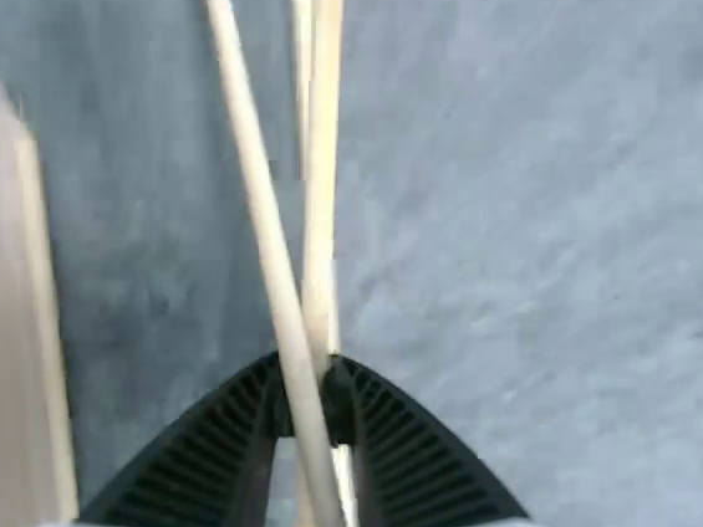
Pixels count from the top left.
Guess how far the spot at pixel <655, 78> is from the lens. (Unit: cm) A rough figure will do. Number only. 14
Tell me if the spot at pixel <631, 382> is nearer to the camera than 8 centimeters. No
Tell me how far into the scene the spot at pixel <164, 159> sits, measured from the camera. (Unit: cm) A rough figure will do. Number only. 15
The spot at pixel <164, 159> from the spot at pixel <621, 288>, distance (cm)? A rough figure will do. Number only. 12
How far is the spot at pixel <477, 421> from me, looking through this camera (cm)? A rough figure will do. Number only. 15
